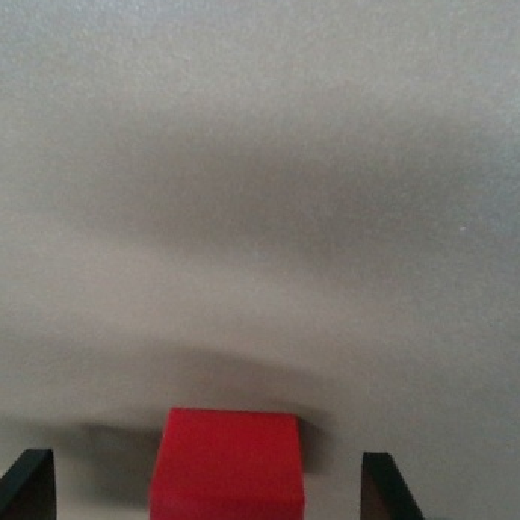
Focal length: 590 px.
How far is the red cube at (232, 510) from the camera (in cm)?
13.0
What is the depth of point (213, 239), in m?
0.142
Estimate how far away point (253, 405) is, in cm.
15.8
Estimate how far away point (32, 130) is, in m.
0.135
